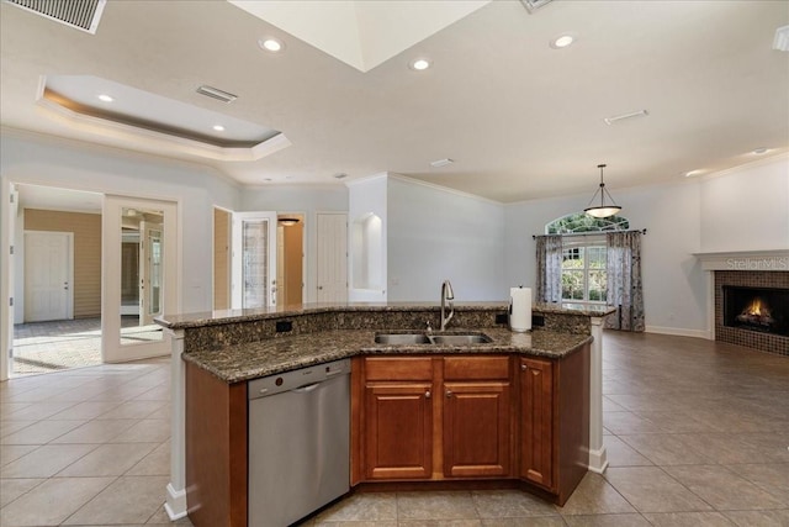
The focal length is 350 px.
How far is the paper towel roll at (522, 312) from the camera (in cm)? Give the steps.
Opposite edges: (520, 286), (520, 332)
Real size ≈ 33.7 cm
Size in pixels = 332 − 286 = 46 px
Distance = focal length × real size / size in pixels = 350 × 33.7 / 46 = 256.4 cm
